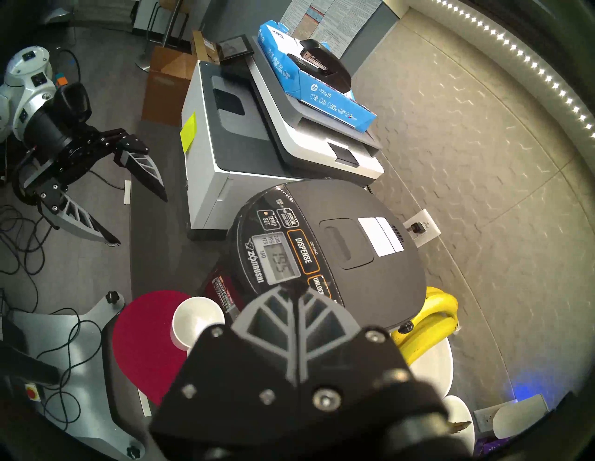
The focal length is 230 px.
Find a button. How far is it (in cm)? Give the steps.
Pixel: (302, 248)
Endpoints: (294, 229), (313, 273)
Apparent size = sqrt((313 - 294)^2 + (273 - 229)^2) = 48 px
True size ≈ 4.4 cm
Depth = focal length * true size / apparent size = 230 * 4.4 / 48 = 21.1 cm
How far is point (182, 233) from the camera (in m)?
0.50
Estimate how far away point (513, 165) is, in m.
0.39
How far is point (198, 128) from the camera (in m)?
0.46
